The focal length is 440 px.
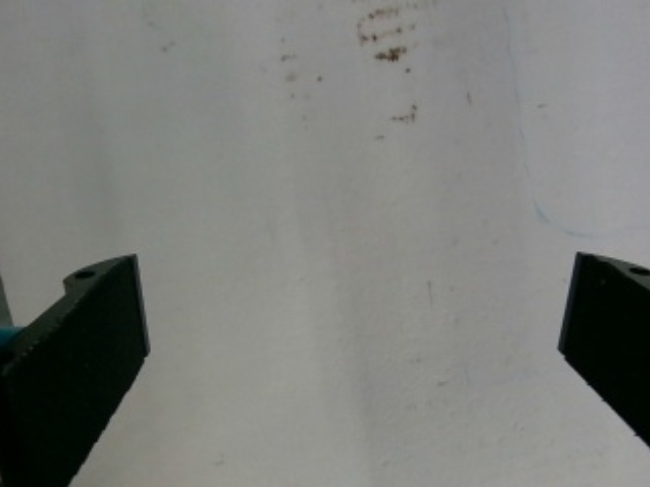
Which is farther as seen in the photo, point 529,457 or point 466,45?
point 529,457

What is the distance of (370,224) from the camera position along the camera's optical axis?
0.245 m

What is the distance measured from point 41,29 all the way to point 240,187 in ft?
0.447

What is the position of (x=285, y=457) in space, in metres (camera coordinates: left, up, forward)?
(0.024, -0.126, 0.258)

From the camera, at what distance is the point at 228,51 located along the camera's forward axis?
0.764ft

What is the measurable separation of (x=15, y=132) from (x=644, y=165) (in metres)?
0.345

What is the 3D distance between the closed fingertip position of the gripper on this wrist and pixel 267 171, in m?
0.140

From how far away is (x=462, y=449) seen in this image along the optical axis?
0.854 feet

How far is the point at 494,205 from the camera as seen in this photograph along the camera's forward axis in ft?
0.808

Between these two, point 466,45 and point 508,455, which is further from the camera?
point 508,455

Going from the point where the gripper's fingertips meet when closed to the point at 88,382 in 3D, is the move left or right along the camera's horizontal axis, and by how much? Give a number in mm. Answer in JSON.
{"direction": "left", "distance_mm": 46}

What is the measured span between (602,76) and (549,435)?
0.203m

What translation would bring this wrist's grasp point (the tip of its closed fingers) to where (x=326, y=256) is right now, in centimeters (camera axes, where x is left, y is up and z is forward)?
(0.3, -0.1, 13.4)

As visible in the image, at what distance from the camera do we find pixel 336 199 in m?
0.243

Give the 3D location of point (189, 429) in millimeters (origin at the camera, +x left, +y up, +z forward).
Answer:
(79, -109, 254)

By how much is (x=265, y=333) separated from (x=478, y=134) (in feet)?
0.527

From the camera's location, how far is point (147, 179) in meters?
0.239

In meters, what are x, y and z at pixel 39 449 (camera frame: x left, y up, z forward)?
(0.042, -0.031, 0.063)

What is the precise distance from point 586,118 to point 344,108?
130mm

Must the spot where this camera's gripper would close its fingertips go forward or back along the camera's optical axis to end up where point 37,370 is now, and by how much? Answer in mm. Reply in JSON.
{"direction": "back", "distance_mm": 50}

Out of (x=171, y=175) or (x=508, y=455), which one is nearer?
(x=171, y=175)

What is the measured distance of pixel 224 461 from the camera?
25.7 cm

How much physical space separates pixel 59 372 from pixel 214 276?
179 millimetres

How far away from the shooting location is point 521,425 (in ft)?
0.853

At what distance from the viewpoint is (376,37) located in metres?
0.234
